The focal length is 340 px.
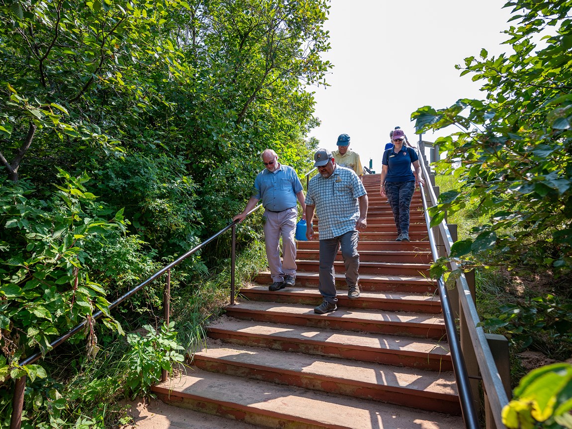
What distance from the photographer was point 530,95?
6.18ft

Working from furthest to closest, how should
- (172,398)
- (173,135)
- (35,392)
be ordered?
(173,135) → (172,398) → (35,392)

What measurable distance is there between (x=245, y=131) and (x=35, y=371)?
4353mm

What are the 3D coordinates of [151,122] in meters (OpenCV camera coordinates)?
(-2.00, -1.37, 5.04)

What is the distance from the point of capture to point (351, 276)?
3837 millimetres

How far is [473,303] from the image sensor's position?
187cm

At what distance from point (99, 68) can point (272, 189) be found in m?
2.28

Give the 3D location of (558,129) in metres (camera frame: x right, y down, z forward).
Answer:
(0.77, -0.24, 0.97)

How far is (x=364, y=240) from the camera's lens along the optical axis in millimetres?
5767

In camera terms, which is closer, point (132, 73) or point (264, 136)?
point (132, 73)

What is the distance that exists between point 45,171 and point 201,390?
9.60ft

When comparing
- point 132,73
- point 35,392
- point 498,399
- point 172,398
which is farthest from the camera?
point 132,73

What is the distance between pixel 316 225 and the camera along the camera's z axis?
6.59 m

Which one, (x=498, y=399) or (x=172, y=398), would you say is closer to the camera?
(x=498, y=399)

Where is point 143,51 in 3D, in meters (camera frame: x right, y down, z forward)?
(-1.50, -1.71, 3.58)

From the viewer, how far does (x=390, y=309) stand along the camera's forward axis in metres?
3.70

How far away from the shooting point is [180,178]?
4288mm

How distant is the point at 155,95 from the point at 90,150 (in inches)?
45.5

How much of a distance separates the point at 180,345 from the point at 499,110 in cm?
326

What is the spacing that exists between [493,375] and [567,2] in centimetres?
179

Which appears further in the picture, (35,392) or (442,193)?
(35,392)

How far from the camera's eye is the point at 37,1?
2.45 metres

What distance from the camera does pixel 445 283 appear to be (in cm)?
199
